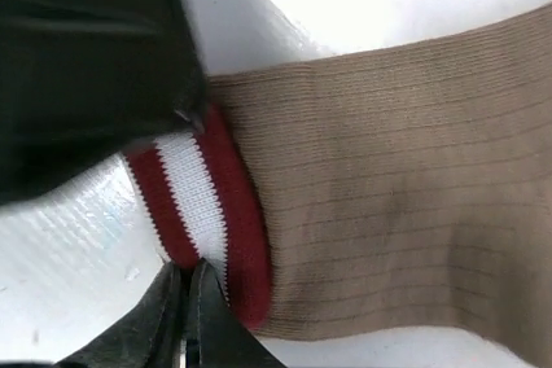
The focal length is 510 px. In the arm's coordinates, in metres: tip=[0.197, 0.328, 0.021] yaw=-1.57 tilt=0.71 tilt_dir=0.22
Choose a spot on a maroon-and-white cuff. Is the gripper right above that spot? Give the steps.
Maroon-and-white cuff: at (192, 183)
Where the gripper would land: (197, 266)
Error right in the image ~ 0.002 m
Error up in the image ~ 0.029 m
Image right, in the arm's axes = (cos(yaw), sin(yaw)) = (cos(-1.57), sin(-1.57)) = (0.001, -1.000)
Image up, in the arm's axes = (-sin(yaw), cos(yaw)) = (1.000, 0.001)
Move = error right * image right + error up * image up = 0.002 * (0.001, -1.000) + 0.029 * (1.000, 0.001) = (0.029, -0.002) m
Goal = tip + move = (0.197, 0.328) + (0.029, -0.002) = (0.226, 0.326) m
Length of the move = sqrt(0.029**2 + (-0.002)**2) = 0.029 m
Lined up (within 0.02 m)? 0.029 >= 0.02, so no
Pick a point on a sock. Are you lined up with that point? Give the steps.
Sock: at (432, 176)
Where the gripper would land: (197, 266)
Error right in the image ~ 0.067 m
Error up in the image ~ 0.030 m
Image right, in the arm's axes = (cos(yaw), sin(yaw)) = (cos(-1.57), sin(-1.57)) = (0.001, -1.000)
Image up, in the arm's axes = (-sin(yaw), cos(yaw)) = (1.000, 0.001)
Move = error right * image right + error up * image up = 0.067 * (0.001, -1.000) + 0.030 * (1.000, 0.001) = (0.030, -0.067) m
Goal = tip + move = (0.197, 0.328) + (0.030, -0.067) = (0.227, 0.261) m
Length of the move = sqrt(0.030**2 + (-0.067)**2) = 0.073 m
Lined up (within 0.02 m)? 0.073 >= 0.02, so no
